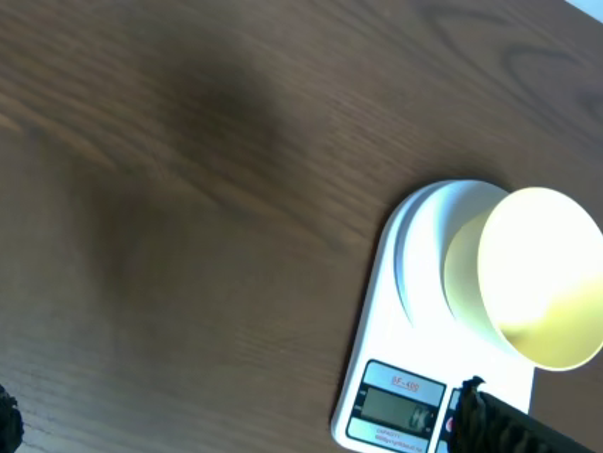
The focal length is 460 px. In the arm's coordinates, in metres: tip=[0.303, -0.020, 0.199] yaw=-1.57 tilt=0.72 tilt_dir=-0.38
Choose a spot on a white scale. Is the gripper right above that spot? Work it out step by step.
White scale: pixel (419, 354)
Where the gripper would land: (133, 372)
Error right in the picture: about 0.197 m
Error up in the picture: about 0.012 m
Picture right, in the arm's axes = (cos(yaw), sin(yaw)) = (cos(-1.57), sin(-1.57)) = (0.001, -1.000)
Picture up, in the arm's axes = (-sin(yaw), cos(yaw)) = (1.000, 0.001)
Move = error right * picture right + error up * picture up = 0.197 * (0.001, -1.000) + 0.012 * (1.000, 0.001) = (0.012, -0.197) m
New position = tip + move = (0.303, -0.020) + (0.012, -0.197) = (0.315, -0.217) m
Length of the move = sqrt(0.012^2 + (-0.197)^2) = 0.197 m
Lined up (within 0.02 m)? 0.197 >= 0.02, so no
